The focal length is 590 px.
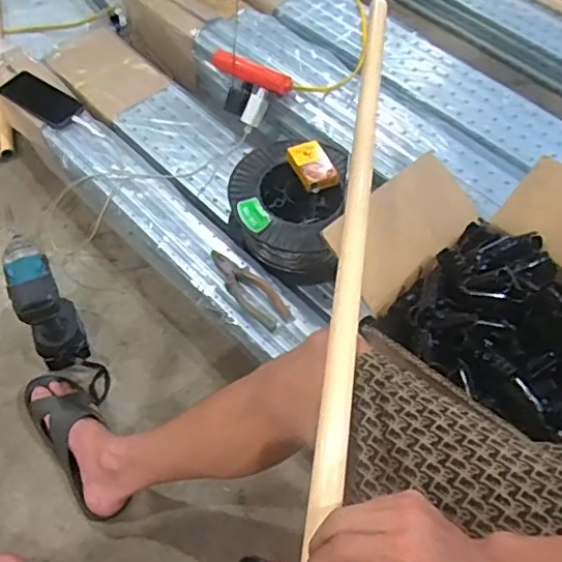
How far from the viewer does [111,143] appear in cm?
105.2

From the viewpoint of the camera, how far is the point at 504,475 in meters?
0.471

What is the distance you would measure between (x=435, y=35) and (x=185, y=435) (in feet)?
4.022

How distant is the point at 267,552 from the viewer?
849 millimetres

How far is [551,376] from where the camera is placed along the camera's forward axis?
76.9 centimetres

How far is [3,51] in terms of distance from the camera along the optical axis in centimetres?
112.6

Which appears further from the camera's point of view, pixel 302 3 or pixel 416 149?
pixel 302 3

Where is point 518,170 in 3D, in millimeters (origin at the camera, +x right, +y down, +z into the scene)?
(467, -218, 1190)

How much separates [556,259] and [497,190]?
0.290 m

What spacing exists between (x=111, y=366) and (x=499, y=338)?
0.620 metres

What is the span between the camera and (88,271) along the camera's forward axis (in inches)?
42.04

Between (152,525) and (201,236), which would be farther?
(201,236)

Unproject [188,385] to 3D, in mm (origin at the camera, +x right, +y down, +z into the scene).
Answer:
(-154, 175, 974)

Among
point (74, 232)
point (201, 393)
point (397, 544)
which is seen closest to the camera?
point (397, 544)

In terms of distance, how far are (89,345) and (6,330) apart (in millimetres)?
156

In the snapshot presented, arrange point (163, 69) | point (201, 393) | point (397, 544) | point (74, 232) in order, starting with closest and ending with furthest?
point (397, 544), point (201, 393), point (74, 232), point (163, 69)

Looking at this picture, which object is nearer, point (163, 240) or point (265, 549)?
point (265, 549)

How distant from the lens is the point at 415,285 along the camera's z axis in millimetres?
876

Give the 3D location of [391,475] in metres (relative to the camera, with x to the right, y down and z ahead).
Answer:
(0.093, 0.163, 0.494)

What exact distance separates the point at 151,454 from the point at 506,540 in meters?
0.459

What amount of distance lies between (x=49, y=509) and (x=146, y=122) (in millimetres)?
731

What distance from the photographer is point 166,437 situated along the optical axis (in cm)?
72.7

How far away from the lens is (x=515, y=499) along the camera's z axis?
1.503 feet
